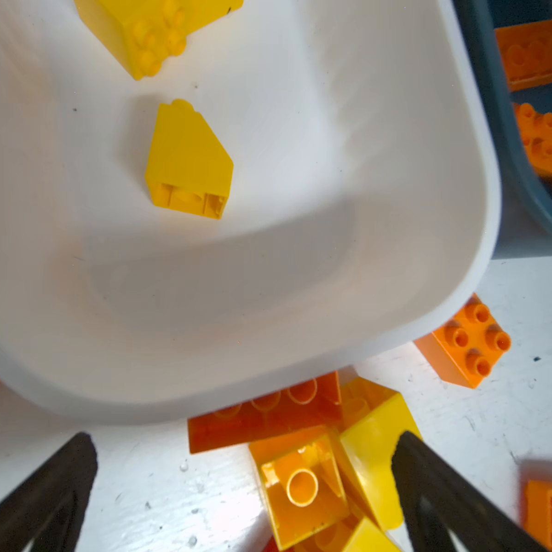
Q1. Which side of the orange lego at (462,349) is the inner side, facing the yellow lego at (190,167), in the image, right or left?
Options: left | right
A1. left

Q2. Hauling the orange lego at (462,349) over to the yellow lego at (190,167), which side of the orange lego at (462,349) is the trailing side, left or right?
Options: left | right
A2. right

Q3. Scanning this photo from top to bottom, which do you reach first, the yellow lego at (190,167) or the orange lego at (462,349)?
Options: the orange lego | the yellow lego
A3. the yellow lego

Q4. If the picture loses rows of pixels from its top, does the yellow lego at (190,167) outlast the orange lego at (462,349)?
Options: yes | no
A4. no

